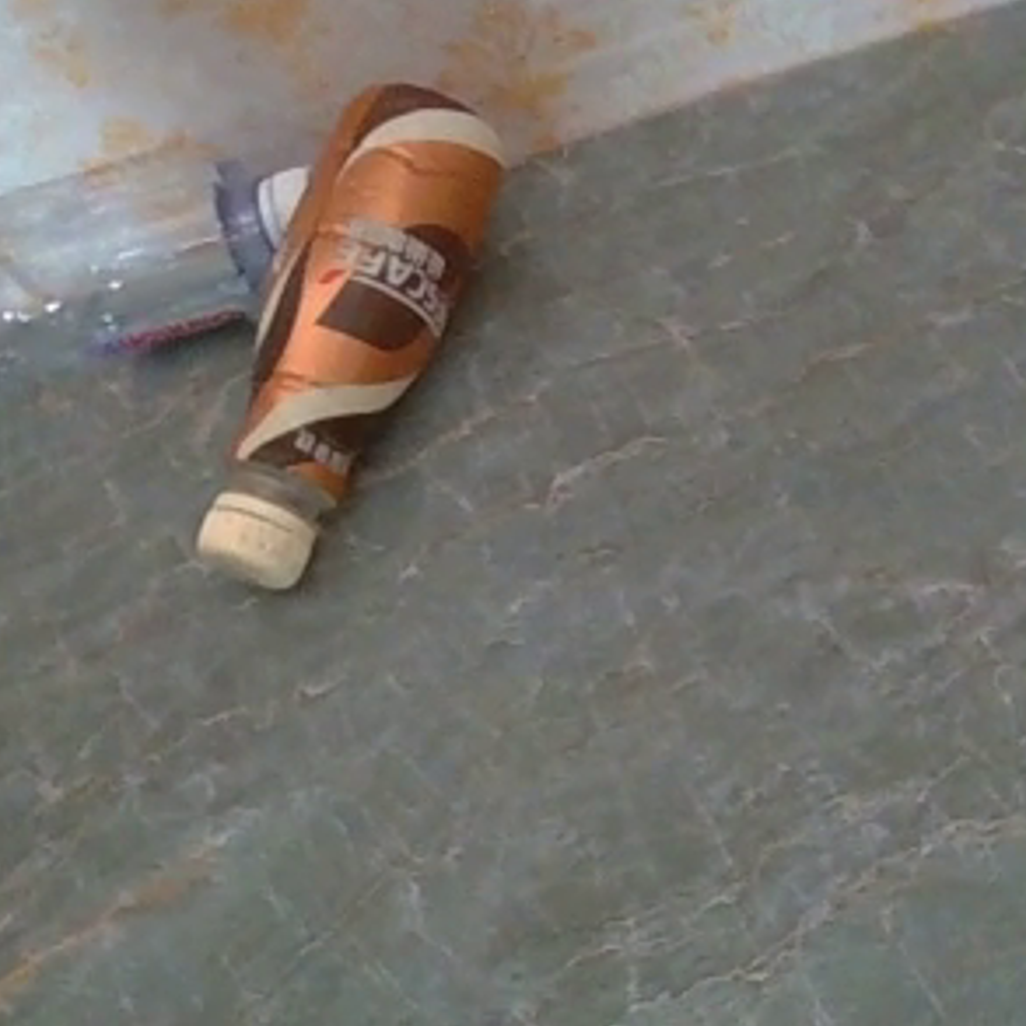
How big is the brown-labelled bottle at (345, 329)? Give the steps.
Physical size: about 16.5 cm
Edges: (243, 580), (441, 97)
Size in pixels = sqrt((441 - 243)^2 + (580 - 97)^2) = 522 px
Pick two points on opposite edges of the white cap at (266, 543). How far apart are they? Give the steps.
Physical size: about 3.2 cm
Edges: (208, 518), (308, 562)
Size in pixels = sqrt((308 - 208)^2 + (562 - 518)^2) = 109 px
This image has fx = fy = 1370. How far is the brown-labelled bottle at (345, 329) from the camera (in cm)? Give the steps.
Distance from the camera = focal length * physical size / size in pixels = 1370 * 16.5 / 522 = 43.3 cm
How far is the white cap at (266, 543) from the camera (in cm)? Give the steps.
Distance from the camera = focal length * physical size / size in pixels = 1370 * 3.2 / 109 = 40.2 cm
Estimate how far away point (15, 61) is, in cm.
46.4
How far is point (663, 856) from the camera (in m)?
0.336
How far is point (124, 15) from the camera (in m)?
0.456
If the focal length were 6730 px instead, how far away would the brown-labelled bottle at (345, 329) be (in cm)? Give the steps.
Distance from the camera = focal length * physical size / size in pixels = 6730 * 16.5 / 522 = 212.7 cm
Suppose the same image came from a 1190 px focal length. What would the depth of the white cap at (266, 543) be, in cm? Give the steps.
Distance from the camera = focal length * physical size / size in pixels = 1190 * 3.2 / 109 = 34.9 cm
